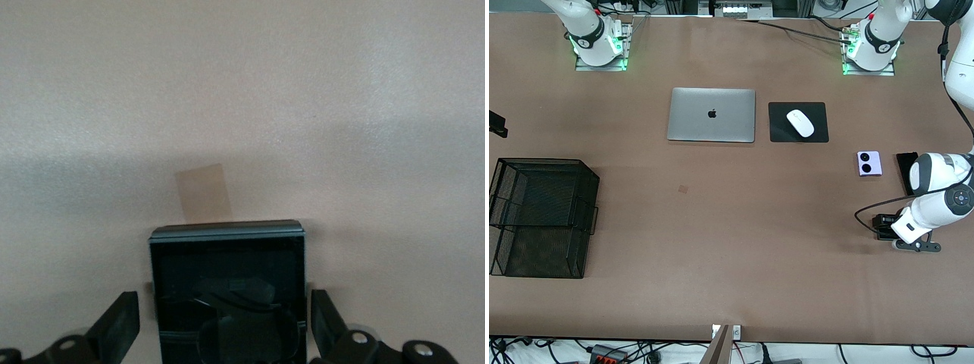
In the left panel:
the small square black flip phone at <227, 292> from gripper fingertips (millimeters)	32
